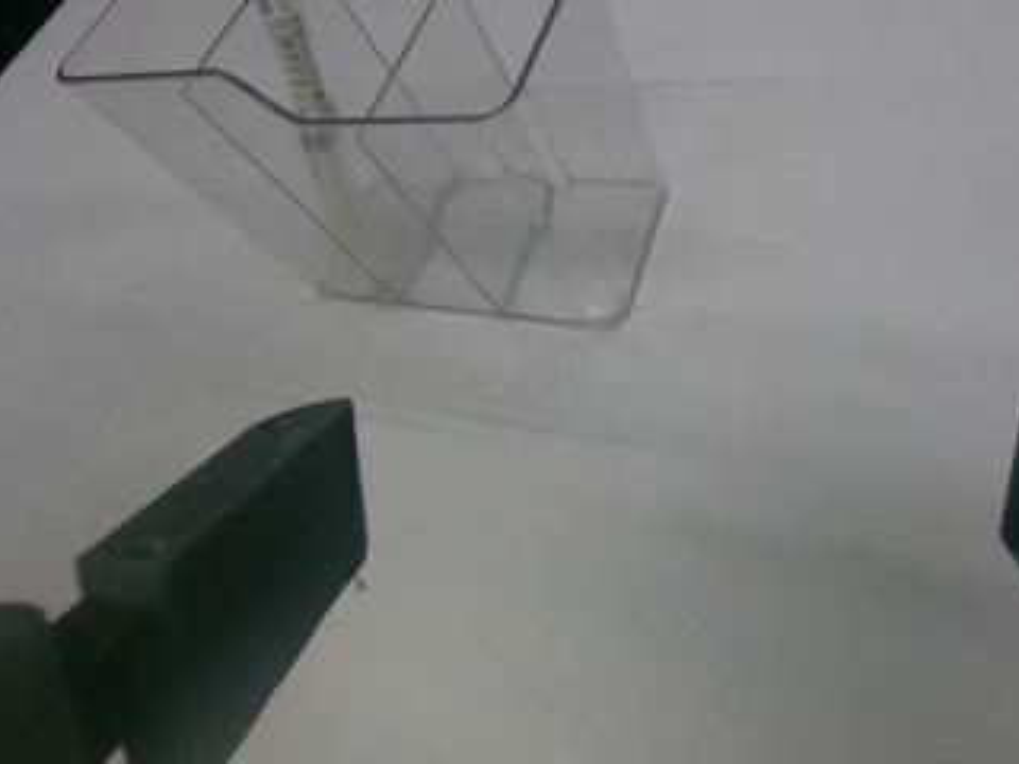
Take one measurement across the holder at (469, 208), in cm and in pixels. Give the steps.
Physical size ≈ 14.2 cm
Edges: (167, 165), (657, 165)
Size in pixels = 657 - 167 = 490 px
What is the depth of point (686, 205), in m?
0.229
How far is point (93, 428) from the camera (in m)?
0.265
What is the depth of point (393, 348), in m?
0.238
